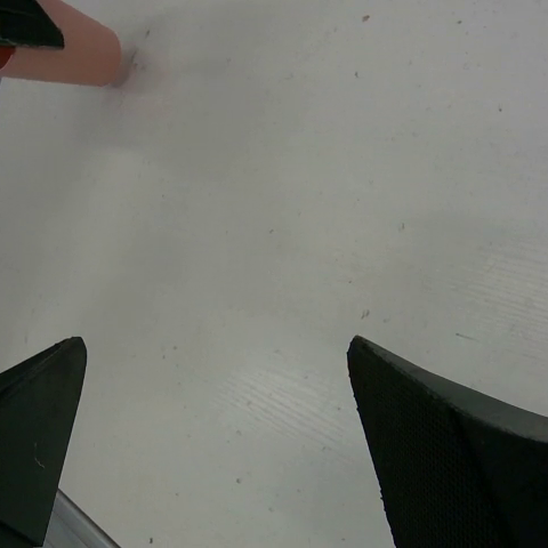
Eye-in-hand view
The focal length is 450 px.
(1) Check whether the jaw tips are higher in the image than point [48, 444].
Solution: Yes.
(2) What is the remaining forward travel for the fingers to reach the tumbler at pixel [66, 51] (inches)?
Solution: 14.0 in.
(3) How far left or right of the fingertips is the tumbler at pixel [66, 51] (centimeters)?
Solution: 14.3 cm to the left.
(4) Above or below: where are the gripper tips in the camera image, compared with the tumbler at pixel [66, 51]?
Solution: Below.
